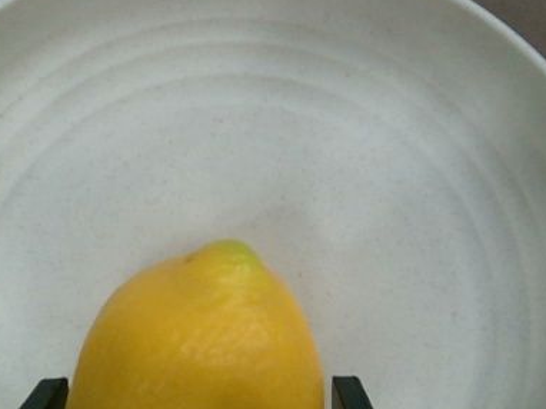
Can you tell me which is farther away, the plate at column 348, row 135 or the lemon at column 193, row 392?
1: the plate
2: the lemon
1

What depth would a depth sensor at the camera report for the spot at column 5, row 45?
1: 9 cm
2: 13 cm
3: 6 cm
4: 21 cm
2

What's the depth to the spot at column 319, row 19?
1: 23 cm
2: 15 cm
2

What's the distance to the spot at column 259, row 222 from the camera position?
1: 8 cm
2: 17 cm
2

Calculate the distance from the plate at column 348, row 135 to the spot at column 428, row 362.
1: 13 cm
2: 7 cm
2

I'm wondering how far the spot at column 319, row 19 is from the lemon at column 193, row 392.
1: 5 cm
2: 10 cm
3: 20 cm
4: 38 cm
2

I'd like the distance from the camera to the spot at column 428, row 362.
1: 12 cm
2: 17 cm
2

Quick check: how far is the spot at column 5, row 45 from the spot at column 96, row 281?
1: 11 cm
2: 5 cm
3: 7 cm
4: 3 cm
3

